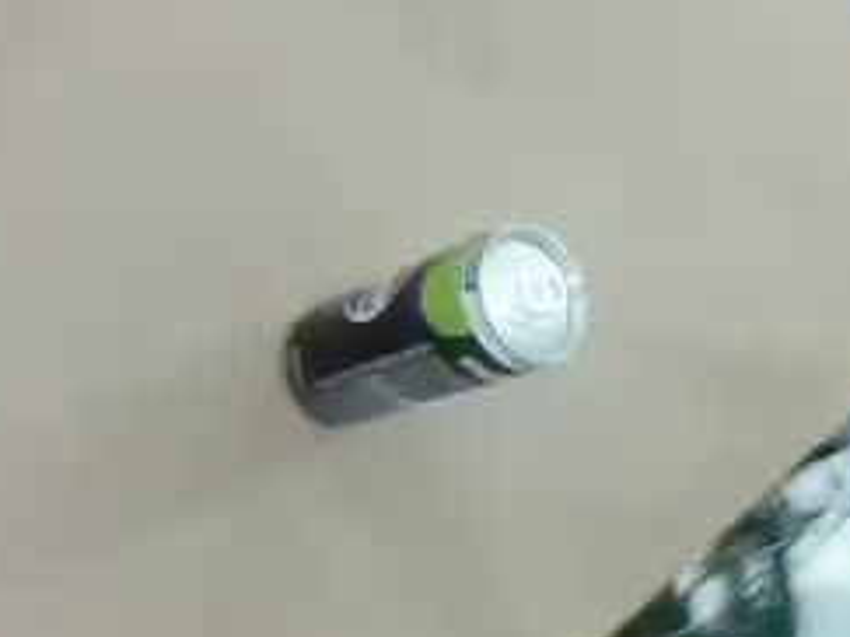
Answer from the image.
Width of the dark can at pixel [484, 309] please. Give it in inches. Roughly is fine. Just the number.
2
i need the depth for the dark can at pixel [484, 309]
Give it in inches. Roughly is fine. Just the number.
18
